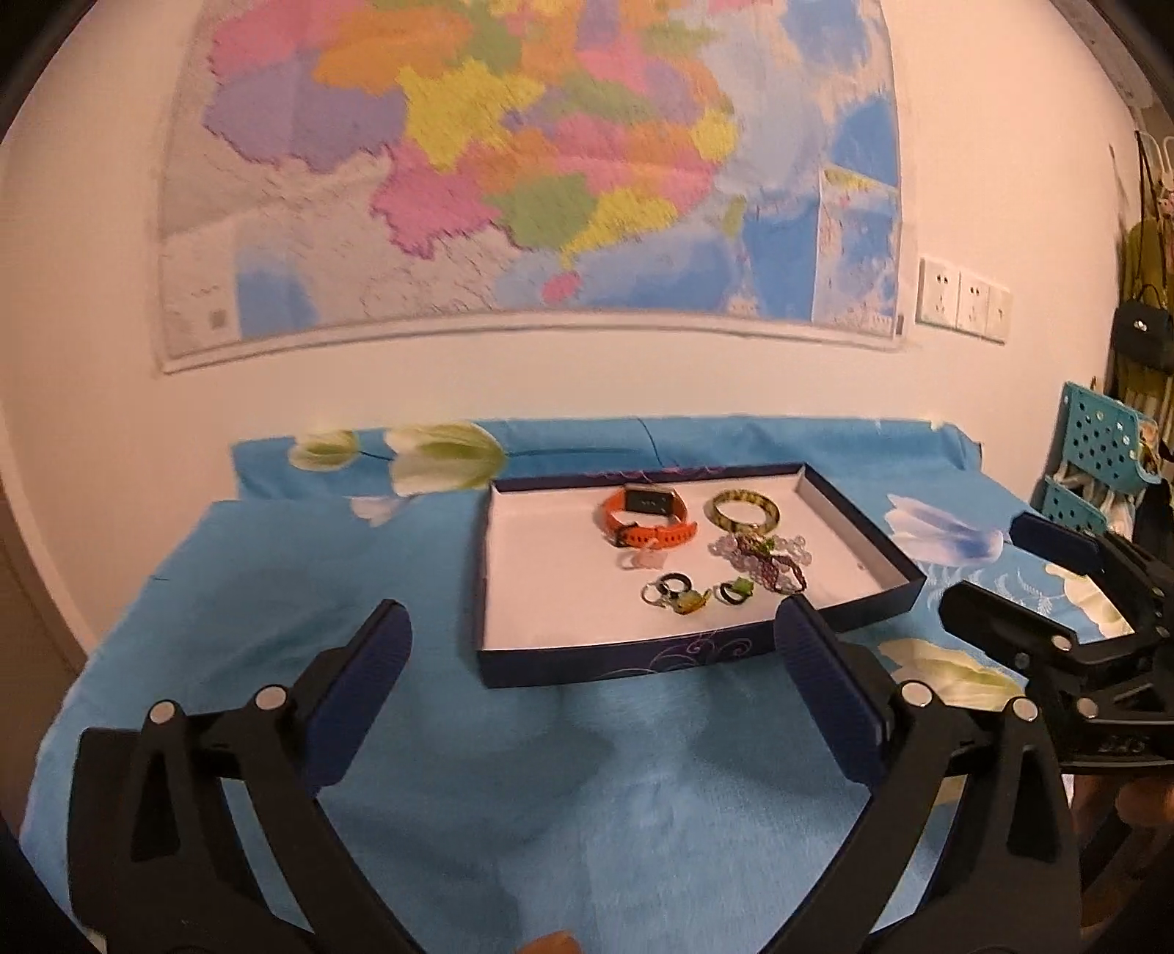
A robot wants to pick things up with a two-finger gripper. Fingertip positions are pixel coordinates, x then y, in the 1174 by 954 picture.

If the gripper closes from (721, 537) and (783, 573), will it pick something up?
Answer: No

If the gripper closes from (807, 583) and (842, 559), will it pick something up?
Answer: No

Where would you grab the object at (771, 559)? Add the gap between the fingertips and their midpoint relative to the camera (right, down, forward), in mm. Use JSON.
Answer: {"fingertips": [[742, 576], [781, 551]], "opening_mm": 49, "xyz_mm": [126, 67, 310]}

